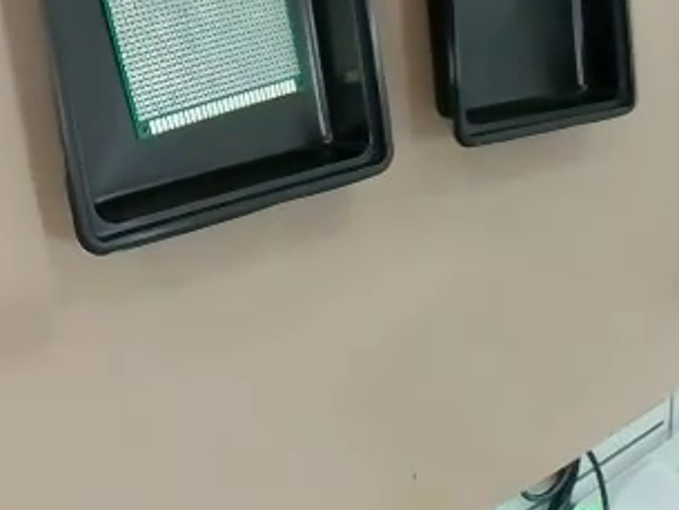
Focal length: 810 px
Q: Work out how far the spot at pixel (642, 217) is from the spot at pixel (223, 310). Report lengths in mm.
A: About 299 mm apart.
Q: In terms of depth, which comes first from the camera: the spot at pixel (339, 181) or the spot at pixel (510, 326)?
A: The spot at pixel (339, 181), I think.
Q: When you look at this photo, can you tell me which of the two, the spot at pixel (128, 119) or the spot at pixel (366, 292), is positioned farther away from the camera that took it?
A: The spot at pixel (366, 292) lies farther out.
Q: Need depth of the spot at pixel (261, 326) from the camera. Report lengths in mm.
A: Around 349 mm.
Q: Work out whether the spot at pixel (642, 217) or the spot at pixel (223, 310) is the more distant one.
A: The spot at pixel (642, 217), by depth.
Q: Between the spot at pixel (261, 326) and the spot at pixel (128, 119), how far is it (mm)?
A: The distance is about 108 mm.
